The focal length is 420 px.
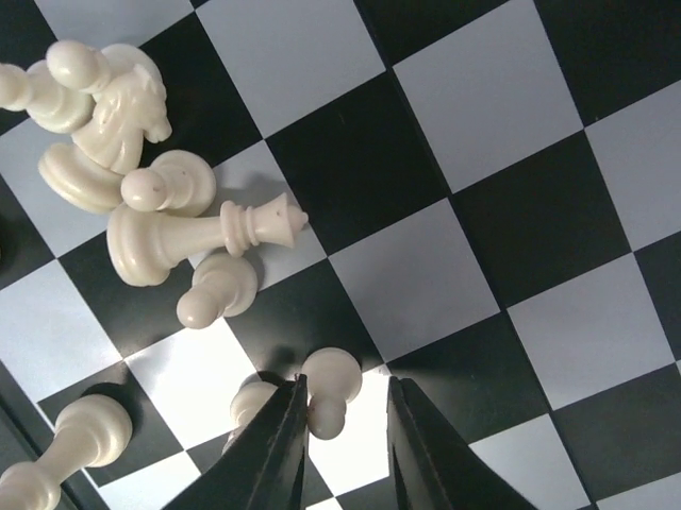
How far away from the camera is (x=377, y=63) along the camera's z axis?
0.091m

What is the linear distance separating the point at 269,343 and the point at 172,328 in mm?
26

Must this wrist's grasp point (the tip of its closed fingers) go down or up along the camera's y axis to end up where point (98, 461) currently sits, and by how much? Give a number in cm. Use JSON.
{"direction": "down", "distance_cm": 2.1}

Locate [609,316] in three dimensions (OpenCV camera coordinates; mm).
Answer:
(66, 15, 100)

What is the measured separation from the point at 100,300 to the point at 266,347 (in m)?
0.045

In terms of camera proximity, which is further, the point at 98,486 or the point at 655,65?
the point at 98,486

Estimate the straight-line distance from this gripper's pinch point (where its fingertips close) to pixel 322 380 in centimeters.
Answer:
0.8

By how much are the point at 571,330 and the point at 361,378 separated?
53mm

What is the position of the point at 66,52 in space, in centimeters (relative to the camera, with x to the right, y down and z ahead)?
(-4.8, -3.6, 7.4)

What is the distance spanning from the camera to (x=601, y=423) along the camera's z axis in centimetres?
10.7

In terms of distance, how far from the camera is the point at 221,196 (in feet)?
0.326

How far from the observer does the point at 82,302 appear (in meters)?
0.109

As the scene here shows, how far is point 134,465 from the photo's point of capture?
120 mm

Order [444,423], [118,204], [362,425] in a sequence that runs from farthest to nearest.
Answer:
[362,425]
[118,204]
[444,423]

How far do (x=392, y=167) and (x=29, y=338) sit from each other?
10.7cm

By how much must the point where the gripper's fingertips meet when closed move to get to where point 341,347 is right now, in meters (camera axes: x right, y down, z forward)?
(-0.002, -0.010, 0.011)

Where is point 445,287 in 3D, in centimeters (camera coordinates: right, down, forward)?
(2.6, 0.8, 10.1)

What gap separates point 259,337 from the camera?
10.7 cm

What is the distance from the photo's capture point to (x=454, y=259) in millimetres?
99

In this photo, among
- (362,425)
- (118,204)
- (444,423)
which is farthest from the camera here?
(362,425)

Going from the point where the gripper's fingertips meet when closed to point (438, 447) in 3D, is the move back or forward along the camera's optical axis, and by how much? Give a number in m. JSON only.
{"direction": "back", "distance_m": 0.035}

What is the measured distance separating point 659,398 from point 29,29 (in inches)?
6.93

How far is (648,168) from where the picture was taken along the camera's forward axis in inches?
3.62

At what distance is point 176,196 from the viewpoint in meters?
0.090

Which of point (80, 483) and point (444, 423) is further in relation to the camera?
point (80, 483)

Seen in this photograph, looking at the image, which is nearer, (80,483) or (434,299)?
(434,299)
